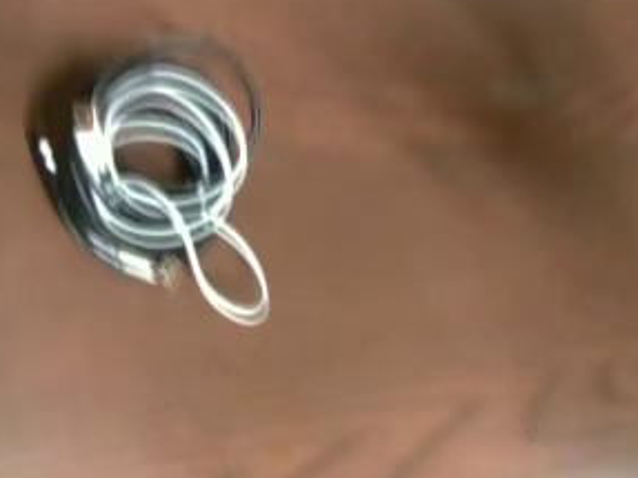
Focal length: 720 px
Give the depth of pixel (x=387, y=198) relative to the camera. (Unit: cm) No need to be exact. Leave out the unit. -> 50
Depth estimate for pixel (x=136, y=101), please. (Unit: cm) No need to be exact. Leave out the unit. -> 36
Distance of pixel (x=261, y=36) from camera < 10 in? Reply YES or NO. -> NO
